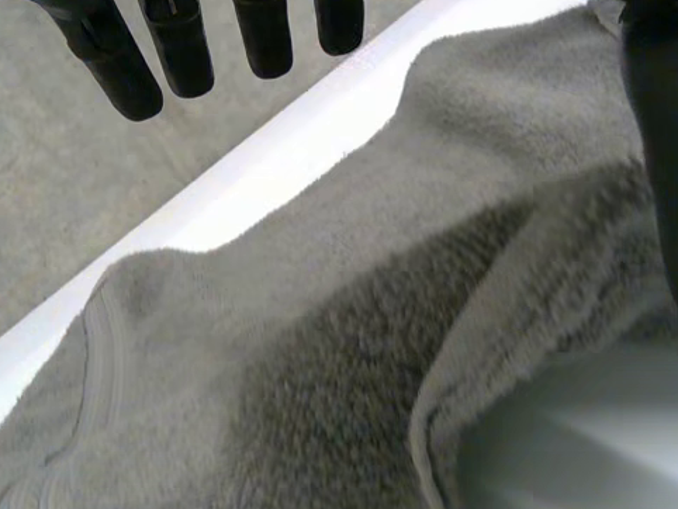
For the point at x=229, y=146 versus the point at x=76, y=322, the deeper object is the point at x=229, y=146.
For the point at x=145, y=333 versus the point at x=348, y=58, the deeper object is the point at x=348, y=58.
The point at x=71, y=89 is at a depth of 65 cm.
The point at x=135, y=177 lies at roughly 70 cm from the camera.
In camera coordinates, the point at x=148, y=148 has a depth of 70 cm.
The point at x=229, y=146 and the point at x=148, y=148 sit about 11 cm from each other.
